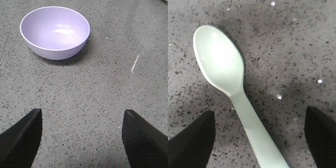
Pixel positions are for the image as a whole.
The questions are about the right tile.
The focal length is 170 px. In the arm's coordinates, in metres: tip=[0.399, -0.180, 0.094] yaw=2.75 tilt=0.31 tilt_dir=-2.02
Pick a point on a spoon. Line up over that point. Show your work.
Spoon: pixel (225, 82)
Where the gripper would land: (258, 110)
Gap right in the image ≈ -0.027 m
Gap up in the image ≈ 0.024 m
Image right, in the arm's axes = (cos(yaw), sin(yaw)) = (cos(2.75), sin(2.75)) = (-0.924, 0.382)
Image up, in the arm's axes = (-sin(yaw), cos(yaw)) = (-0.382, -0.924)
Move = gap right × image right + gap up × image up = -0.027 × (-0.924, 0.382) + 0.024 × (-0.382, -0.924) = (0.016, -0.032) m
Goal = tip + move = (0.399, -0.180) + (0.016, -0.032) = (0.415, -0.212) m
Length of the move = √(0.016² + (-0.032)²) = 0.036 m
Already lined up (within 0.02 m)? 0.036 ≥ 0.02, so no
